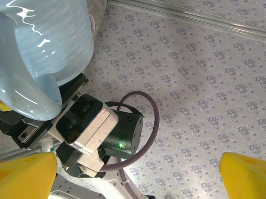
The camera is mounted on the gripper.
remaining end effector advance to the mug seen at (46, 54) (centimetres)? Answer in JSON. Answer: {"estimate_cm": 4.4}
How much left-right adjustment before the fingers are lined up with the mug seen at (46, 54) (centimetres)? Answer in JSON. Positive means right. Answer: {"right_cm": -6.3}
